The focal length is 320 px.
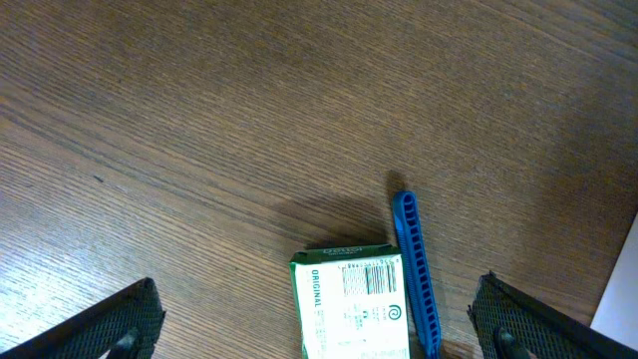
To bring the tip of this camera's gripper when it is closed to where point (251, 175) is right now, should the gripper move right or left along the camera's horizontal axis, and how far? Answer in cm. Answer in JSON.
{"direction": "left", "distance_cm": 3.7}

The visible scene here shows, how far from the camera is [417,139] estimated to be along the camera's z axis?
18.1 cm

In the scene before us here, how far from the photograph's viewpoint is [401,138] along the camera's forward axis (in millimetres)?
181

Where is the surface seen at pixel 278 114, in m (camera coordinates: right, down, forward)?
(-0.023, -0.037, 0.181)

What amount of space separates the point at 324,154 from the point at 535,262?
0.443ft

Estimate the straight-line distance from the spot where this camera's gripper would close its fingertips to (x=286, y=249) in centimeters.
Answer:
8.9

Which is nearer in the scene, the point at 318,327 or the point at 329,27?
the point at 318,327

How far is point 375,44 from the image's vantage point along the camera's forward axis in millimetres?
180

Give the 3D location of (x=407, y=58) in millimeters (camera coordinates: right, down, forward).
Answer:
(49, -68, 180)

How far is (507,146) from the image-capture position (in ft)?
0.594

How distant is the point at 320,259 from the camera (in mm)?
159

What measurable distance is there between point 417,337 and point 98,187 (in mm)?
199

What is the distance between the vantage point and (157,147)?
0.181m

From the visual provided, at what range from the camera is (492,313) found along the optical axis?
0.085 m

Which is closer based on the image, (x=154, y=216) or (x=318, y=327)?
(x=318, y=327)

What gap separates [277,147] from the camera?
0.181 m

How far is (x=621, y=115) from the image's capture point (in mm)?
181

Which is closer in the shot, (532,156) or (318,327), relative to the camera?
(318,327)

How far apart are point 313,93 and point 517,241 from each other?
0.143 meters

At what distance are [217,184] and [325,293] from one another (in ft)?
0.273

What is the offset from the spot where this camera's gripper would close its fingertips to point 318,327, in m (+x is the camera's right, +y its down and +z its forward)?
(0.000, 0.037, 0.059)

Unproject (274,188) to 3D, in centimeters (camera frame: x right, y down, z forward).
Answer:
(-2.5, 0.5, 18.1)

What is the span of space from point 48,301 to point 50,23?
157mm

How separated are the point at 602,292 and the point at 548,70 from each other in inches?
5.13

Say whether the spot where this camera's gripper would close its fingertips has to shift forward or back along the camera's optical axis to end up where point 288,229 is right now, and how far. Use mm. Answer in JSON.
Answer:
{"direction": "forward", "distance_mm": 86}
